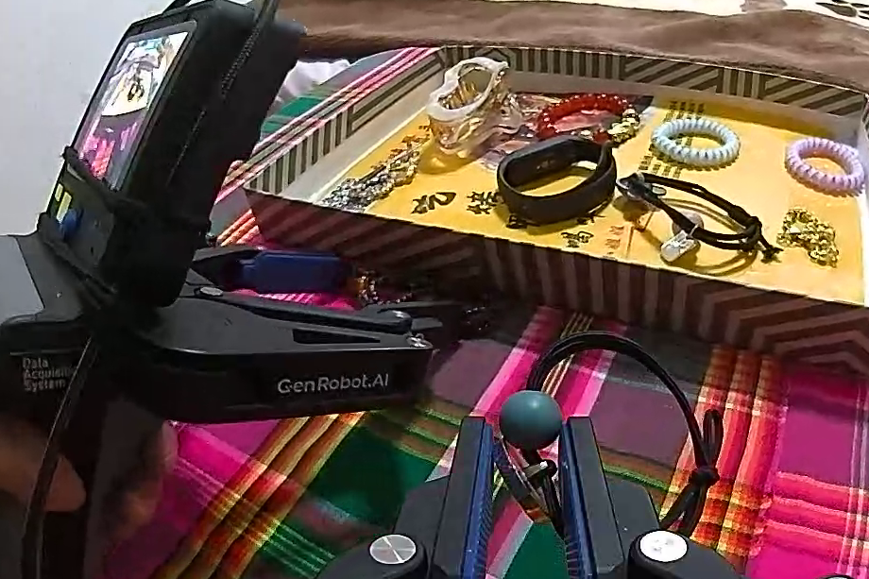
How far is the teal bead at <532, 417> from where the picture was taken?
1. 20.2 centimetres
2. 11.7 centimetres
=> 2. 11.7 centimetres
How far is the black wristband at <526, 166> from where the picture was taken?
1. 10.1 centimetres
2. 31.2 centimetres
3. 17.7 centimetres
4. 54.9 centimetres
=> 2. 31.2 centimetres
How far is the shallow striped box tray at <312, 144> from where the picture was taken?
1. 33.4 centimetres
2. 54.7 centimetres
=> 1. 33.4 centimetres
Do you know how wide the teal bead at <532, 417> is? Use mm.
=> 13 millimetres
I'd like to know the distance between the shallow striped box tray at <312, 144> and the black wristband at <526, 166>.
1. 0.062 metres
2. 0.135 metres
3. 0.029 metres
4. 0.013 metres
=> 2. 0.135 metres
